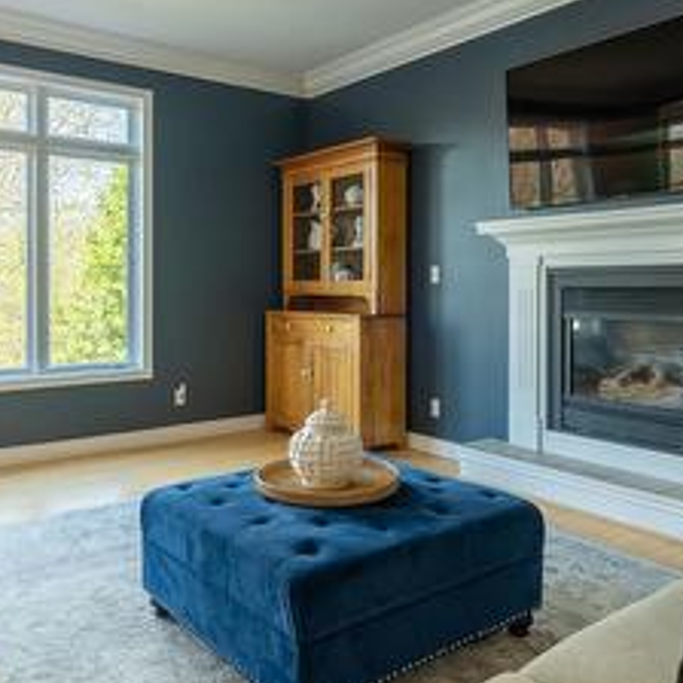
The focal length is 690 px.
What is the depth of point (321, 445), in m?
2.252
